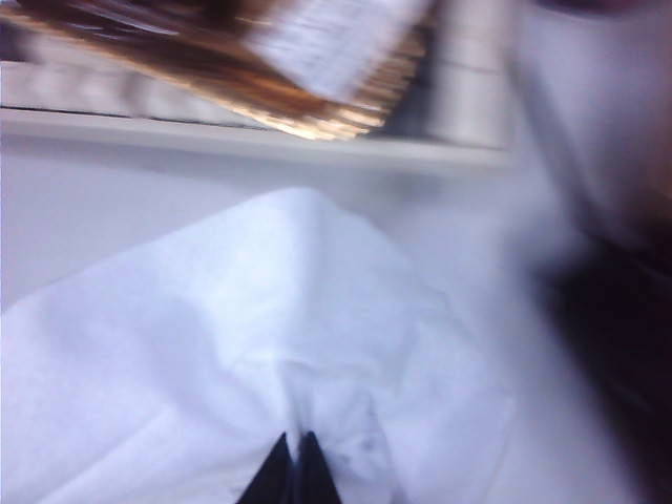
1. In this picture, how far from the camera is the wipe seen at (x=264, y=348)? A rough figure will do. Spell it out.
Eleven centimetres
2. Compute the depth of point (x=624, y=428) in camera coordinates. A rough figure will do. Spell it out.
Sixteen centimetres
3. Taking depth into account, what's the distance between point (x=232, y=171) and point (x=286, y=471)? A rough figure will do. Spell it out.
Sixteen centimetres
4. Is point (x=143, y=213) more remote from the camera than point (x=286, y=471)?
Yes
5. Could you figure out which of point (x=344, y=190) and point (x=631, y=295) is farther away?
Point (x=344, y=190)
